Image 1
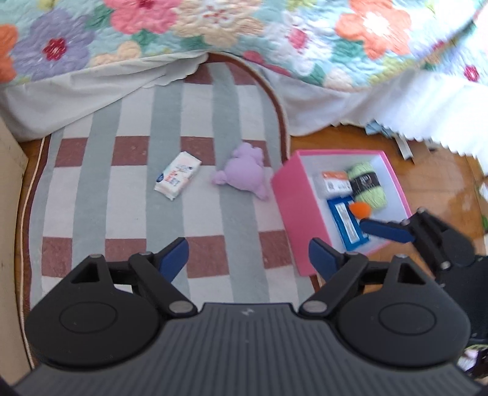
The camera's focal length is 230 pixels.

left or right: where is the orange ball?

Right

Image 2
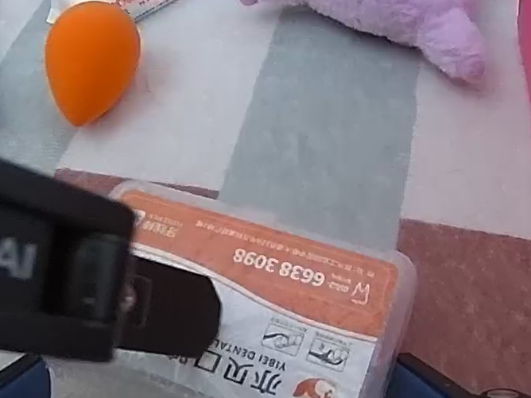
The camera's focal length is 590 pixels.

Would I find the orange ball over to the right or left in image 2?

Left

